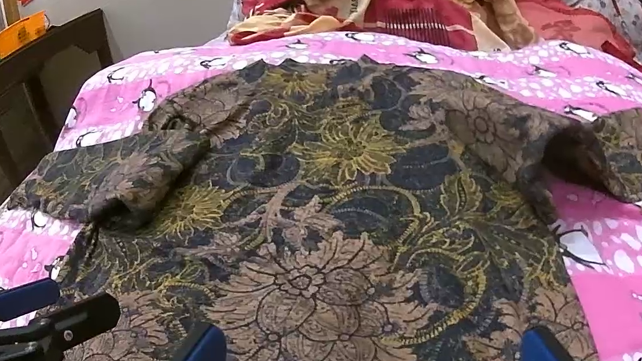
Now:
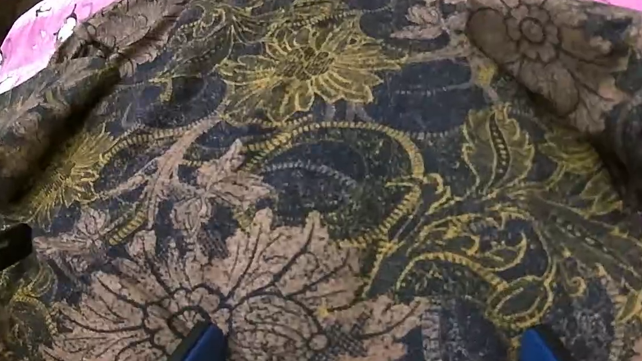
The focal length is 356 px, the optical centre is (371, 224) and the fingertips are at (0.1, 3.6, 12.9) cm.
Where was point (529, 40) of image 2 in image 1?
[479, 130]
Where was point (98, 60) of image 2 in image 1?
[190, 132]
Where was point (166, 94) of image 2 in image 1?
[261, 165]
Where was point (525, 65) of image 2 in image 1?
[479, 145]
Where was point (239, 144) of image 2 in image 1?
[317, 198]
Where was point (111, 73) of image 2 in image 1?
[205, 144]
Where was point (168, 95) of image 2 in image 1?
[263, 166]
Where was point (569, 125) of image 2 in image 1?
[505, 179]
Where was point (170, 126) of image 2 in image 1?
[266, 186]
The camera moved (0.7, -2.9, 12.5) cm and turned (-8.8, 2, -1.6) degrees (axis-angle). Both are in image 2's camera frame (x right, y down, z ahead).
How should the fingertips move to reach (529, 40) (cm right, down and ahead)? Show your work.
Same point in image 1: (479, 130)
Lens distortion: too large to triangulate
Depth by eye ≈ 14.4 cm
Right of the camera ≈ 7.7 cm
Down from the camera ≈ -8.9 cm
From the fingertips = (right, down, depth) − fingertips = (7.7, -8.9, 14.4) − (0.1, 3.6, 12.9) = (7.6, -12.5, 1.5) cm
Would the fingertips close on that exact spot? no
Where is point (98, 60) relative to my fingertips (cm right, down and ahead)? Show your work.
Same point in image 1: (190, 132)
Lens distortion: too large to triangulate
Depth by eye ≈ 18.5 cm
Right of the camera ≈ -20.4 cm
Down from the camera ≈ -12.2 cm
From the fingertips = (right, down, depth) − fingertips = (-20.4, -12.2, 18.5) − (0.1, 3.6, 12.9) = (-20.5, -15.8, 5.6) cm
Would the fingertips close on that exact spot? no
